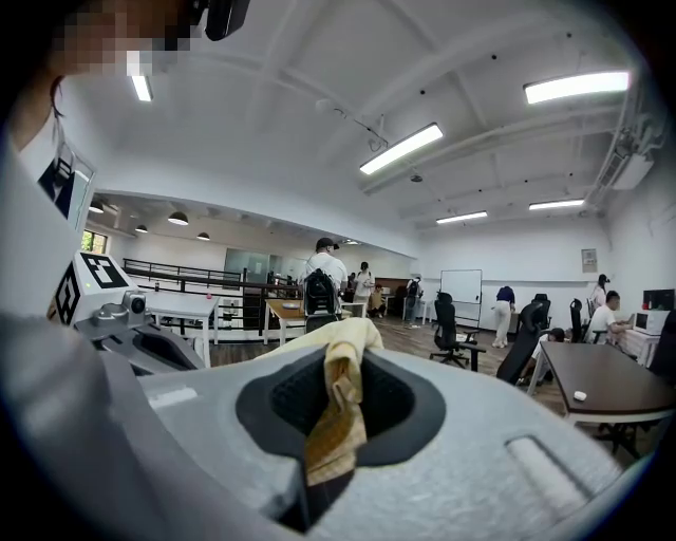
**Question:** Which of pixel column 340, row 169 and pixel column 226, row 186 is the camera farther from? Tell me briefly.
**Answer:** pixel column 340, row 169

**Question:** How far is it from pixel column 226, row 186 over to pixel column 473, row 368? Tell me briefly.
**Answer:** They're about 4.2 m apart.

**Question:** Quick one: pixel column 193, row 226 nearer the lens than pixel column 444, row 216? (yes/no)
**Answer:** No

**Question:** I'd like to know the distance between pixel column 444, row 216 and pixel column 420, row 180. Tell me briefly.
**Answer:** They're about 2.9 m apart.

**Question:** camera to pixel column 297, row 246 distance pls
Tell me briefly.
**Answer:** Somewhere near 6.3 m.

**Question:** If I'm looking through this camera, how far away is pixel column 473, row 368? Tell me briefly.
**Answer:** 1.0 m, roughly.

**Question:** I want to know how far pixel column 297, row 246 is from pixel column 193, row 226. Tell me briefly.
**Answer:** Estimated: 4.6 m.

